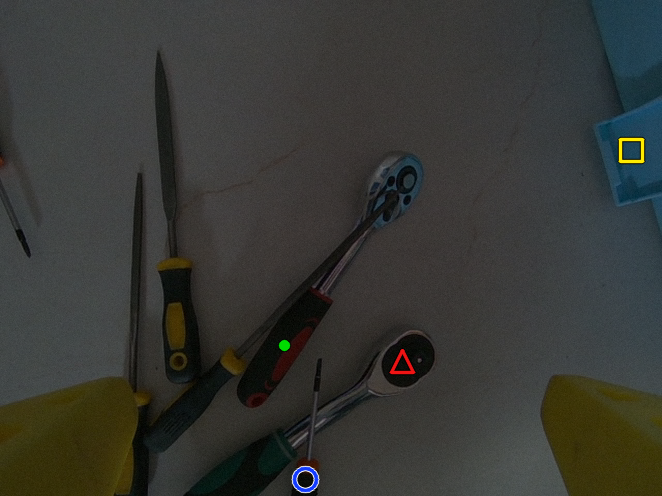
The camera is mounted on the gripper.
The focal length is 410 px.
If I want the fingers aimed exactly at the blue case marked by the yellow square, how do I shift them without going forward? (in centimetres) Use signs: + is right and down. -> [+15.8, -2.6]
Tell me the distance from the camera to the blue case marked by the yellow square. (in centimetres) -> 21.5
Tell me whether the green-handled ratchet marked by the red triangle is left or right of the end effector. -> right
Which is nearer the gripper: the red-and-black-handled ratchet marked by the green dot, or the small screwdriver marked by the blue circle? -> red-and-black-handled ratchet
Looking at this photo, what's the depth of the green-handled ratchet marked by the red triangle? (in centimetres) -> 20.0
